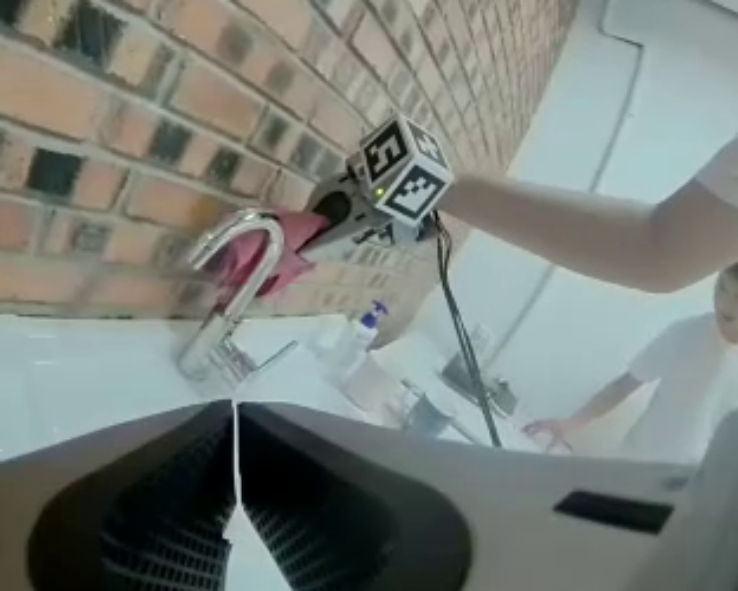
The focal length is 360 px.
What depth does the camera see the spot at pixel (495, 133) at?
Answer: 1.140 m
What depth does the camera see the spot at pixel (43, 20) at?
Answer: 0.128 m
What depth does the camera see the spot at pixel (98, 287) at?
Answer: 0.315 m
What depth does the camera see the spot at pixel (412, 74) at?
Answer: 0.552 m
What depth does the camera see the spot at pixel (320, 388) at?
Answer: 0.683 m
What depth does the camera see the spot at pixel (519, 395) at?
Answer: 1.575 m
